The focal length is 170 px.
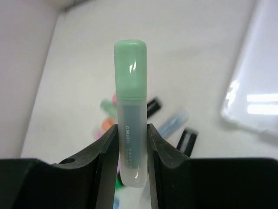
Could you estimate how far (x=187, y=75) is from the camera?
12.71 inches

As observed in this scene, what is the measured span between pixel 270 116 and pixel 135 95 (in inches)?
8.80

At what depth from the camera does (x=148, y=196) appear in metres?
0.301

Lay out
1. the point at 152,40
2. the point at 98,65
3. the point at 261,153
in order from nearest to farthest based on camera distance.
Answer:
the point at 261,153
the point at 152,40
the point at 98,65

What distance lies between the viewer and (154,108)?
331 mm

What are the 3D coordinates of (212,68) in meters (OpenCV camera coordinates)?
(0.128, -0.066, 0.302)

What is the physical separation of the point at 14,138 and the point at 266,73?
68.8cm

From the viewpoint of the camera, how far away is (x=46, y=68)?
60.4 centimetres

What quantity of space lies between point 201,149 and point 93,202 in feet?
0.802

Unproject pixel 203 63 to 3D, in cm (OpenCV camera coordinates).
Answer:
(11.7, -7.6, 31.2)

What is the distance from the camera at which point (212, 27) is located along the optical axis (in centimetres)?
32.0

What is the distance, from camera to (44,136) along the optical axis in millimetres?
508

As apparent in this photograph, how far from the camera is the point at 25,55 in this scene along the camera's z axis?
1.901 feet

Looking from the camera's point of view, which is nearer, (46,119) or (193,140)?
(193,140)

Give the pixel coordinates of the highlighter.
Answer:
(129, 109)

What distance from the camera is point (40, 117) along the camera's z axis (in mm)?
544

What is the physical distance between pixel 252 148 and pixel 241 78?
105 mm

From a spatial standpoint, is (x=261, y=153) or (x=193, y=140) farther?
(x=193, y=140)
